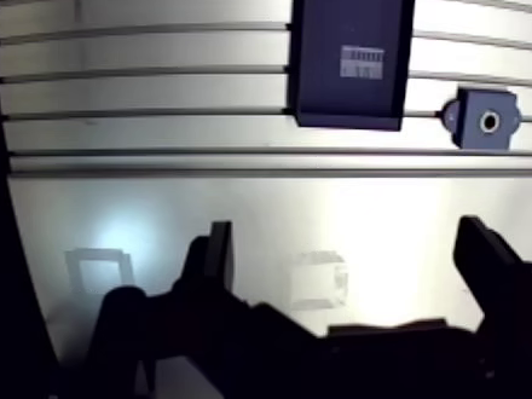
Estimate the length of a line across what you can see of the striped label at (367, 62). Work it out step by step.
True size ~ 5.1 cm
Edge pixels: (340, 61), (383, 63)
Apparent size = sqrt((383 - 340)**2 + (63 - 61)**2) = 43 px
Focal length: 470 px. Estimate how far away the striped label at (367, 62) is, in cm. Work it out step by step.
Distance from the camera = focal length * true size / apparent size = 470 * 5.1 / 43 = 55.7 cm
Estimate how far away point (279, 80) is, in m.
0.53
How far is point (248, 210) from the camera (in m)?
0.58
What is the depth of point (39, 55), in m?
0.51
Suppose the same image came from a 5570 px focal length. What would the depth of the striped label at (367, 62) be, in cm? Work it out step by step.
Distance from the camera = focal length * true size / apparent size = 5570 * 5.1 / 43 = 660.6 cm
